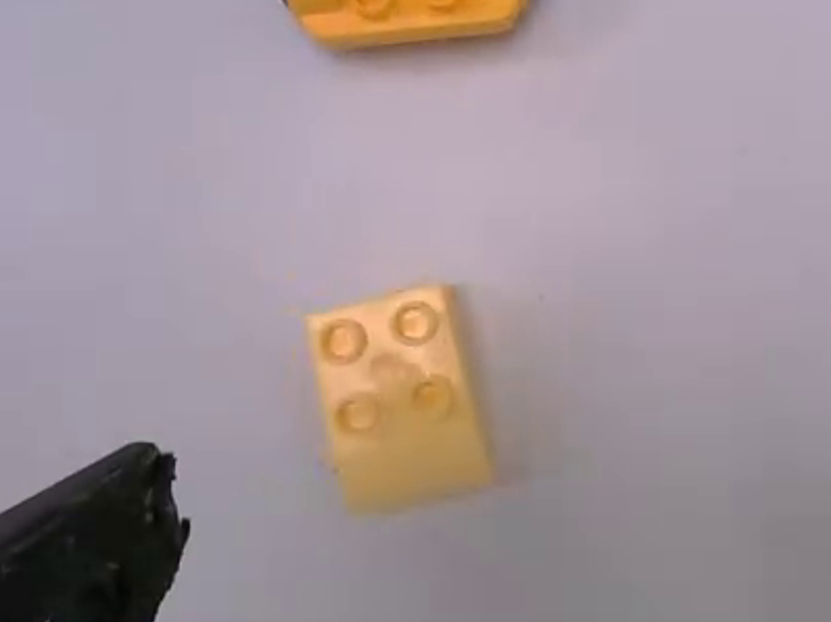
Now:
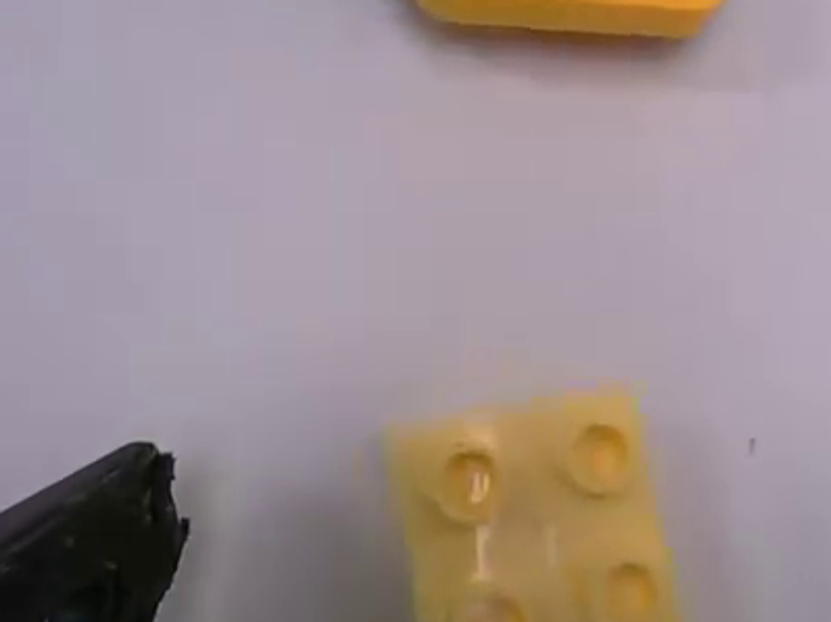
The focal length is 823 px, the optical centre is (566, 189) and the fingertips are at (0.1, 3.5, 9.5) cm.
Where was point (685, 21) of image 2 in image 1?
[492, 26]
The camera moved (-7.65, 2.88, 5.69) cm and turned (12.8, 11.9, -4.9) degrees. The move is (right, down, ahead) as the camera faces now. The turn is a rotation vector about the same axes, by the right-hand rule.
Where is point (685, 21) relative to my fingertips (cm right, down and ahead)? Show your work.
In image 1: (492, 26)
Lens distortion: small
With the camera's turn undone = (492, 26) rotated by (-12.8, -11.9, 4.9) degrees = (323, 196)
Shift in x = 323 - 685 = -362 px
Pixels from centre = 323 - 566 = -243 px
Depth = (focal length × move right - pixels from centre × move ahead) / shift = (823 × (-7.65) - (-243) × 5.69) / (-362) = (-6295.95 - (-1382.67)) / (-362) = -4913.28 / (-362) = 13.6 cm
Right of the camera = (x - centre x) × depth / focal length = (685 - 566) × 13.6 / 823 = 2.0 cm
Down from the camera = (y - centre y) × depth / focal length = (21 - 189) × 13.6 / 823 = -2.8 cm
From the fingertips = (right, down, depth) - fingertips = (2.0, -2.8, 13.6) - (0.1, 3.5, 9.5) = (1.9, -6.3, 4.1) cm
Between the fingers? no
